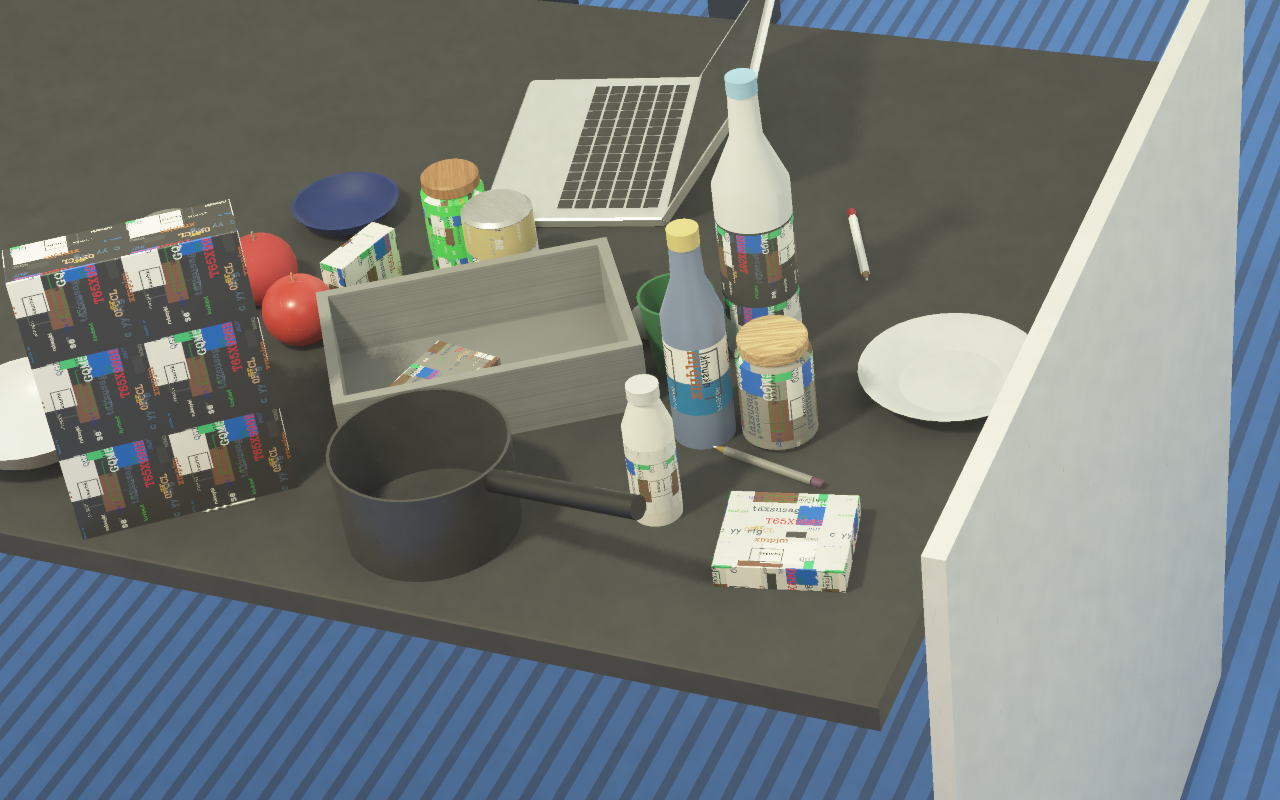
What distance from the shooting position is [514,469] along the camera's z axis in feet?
7.735

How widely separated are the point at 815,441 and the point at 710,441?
9.9 centimetres

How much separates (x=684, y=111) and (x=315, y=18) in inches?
22.67

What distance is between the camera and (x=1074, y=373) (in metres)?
2.336

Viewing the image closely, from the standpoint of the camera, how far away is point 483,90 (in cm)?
306.0

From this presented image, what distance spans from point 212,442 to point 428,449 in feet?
0.664

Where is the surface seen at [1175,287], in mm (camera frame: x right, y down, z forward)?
(568, -119, 2737)

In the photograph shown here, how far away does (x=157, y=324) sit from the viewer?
7.646 ft

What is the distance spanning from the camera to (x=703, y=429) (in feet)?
7.996

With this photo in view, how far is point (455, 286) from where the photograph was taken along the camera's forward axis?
2619 millimetres

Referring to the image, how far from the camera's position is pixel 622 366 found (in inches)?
97.68

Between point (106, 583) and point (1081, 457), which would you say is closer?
point (1081, 457)

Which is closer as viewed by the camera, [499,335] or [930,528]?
[930,528]

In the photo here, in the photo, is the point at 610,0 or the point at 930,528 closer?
the point at 930,528

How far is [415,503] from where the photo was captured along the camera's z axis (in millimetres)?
2280

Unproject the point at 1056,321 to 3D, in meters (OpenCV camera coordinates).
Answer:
(0.362, -0.068, 2.245)

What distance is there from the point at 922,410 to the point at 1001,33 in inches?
103.56
